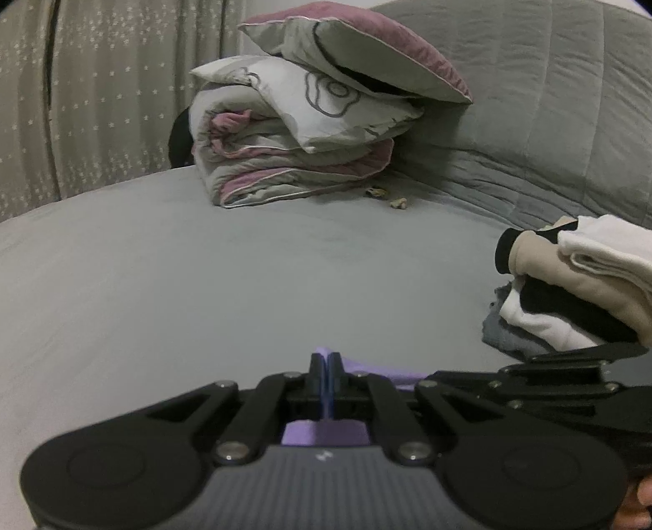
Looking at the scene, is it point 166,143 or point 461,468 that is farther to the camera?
point 166,143

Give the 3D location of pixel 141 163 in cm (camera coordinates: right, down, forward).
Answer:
(-117.8, -66.7, 167.0)

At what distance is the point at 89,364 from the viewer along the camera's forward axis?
0.229m

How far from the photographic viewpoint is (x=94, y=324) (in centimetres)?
28.0

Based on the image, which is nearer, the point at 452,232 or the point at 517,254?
the point at 517,254

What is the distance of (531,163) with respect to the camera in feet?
1.662

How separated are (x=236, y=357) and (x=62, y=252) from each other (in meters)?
0.473

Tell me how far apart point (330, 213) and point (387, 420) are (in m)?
0.553

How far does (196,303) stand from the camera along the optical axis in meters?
0.331

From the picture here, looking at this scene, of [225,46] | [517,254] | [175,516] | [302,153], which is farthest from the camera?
[225,46]

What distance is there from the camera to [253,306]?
332 millimetres

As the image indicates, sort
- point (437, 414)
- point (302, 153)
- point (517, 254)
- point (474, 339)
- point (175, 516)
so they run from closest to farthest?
point (175, 516) → point (437, 414) → point (517, 254) → point (474, 339) → point (302, 153)

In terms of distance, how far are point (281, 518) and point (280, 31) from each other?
2.911 ft

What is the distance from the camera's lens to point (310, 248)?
18.31 inches

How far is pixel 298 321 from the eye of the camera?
1.036 feet

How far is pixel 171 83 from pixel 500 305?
6.859ft

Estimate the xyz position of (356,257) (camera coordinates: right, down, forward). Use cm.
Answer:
(4.3, -1.0, 44.4)

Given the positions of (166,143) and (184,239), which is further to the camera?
(166,143)

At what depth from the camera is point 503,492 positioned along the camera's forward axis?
36 mm

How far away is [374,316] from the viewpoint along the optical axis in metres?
0.327

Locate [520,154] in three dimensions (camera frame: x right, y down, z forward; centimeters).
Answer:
(39.7, -23.3, 51.9)

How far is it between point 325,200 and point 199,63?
5.565ft

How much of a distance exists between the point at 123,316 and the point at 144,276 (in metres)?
0.093
